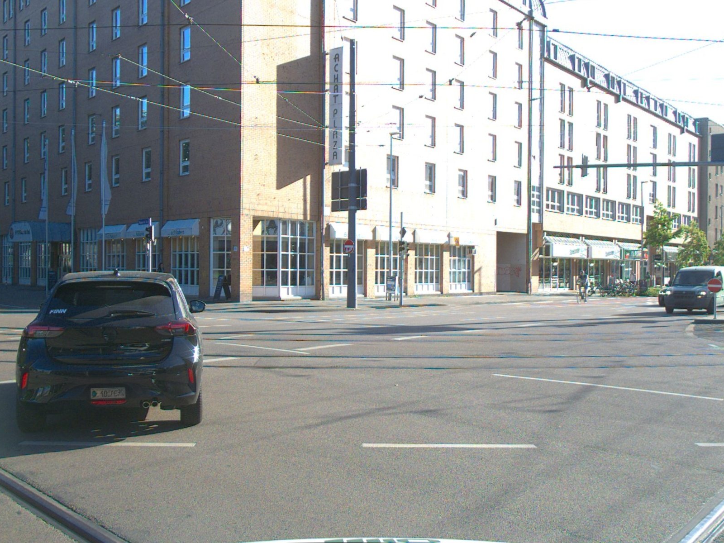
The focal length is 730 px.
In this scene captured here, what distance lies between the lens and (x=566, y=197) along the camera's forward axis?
60990 millimetres

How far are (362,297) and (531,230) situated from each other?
22.3 metres

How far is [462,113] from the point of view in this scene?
158 ft

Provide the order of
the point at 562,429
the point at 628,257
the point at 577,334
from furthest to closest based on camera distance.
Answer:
1. the point at 628,257
2. the point at 577,334
3. the point at 562,429

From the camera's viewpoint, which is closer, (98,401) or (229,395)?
(98,401)

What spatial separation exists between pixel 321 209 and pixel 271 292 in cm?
504

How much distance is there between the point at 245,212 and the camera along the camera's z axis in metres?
33.7

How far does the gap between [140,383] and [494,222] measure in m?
47.0

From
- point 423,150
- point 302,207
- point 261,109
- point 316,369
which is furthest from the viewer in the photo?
point 423,150

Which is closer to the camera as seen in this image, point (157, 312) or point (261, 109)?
point (157, 312)

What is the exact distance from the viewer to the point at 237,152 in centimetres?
3361

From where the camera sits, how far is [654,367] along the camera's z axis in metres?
11.6

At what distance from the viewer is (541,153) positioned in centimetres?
5759

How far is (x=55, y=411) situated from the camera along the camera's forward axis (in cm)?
601

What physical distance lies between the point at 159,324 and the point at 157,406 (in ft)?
2.31

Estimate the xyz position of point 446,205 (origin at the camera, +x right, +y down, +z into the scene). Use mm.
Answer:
(5370, -4000, 46774)

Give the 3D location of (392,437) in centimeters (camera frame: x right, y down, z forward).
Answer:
(28, 144, 668)

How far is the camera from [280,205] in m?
35.4

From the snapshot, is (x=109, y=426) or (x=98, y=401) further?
(x=109, y=426)

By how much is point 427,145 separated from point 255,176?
48.1 ft

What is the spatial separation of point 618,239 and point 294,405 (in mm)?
67519

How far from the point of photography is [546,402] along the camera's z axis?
8.51 m

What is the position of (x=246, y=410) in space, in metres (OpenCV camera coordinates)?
(-1.27, 1.45, 7.99)
